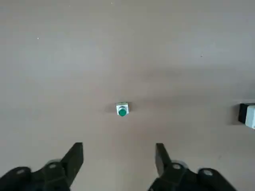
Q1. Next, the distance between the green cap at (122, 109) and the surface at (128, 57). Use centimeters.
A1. They're about 17.4 centimeters apart.

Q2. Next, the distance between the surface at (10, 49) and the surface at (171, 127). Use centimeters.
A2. They're about 60.6 centimeters apart.

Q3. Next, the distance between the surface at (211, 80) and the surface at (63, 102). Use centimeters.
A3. They're about 51.8 centimeters apart.

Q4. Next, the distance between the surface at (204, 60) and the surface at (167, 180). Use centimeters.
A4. They're about 52.2 centimeters apart.

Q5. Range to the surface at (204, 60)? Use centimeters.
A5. 51.6 centimeters from the camera.

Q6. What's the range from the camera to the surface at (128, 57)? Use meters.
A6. That's 0.509 meters.

